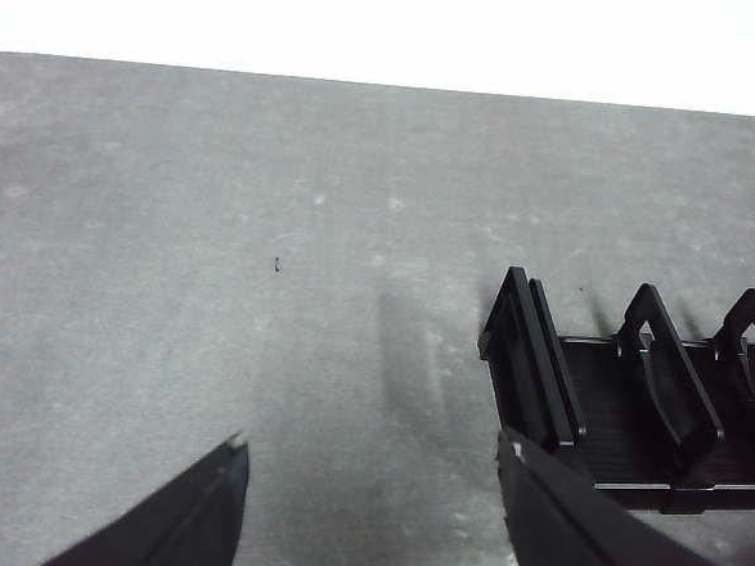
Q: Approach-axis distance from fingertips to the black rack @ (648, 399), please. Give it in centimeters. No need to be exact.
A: 22 centimeters
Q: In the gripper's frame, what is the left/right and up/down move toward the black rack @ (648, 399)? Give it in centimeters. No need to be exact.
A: 17 centimeters to the right; 11 centimeters down
